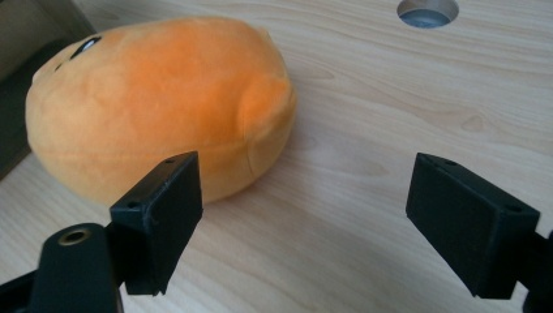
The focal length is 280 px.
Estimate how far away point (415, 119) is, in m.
0.200
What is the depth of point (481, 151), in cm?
18.0
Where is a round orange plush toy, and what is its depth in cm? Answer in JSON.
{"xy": [162, 89], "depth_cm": 11.7}
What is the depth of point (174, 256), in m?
0.078
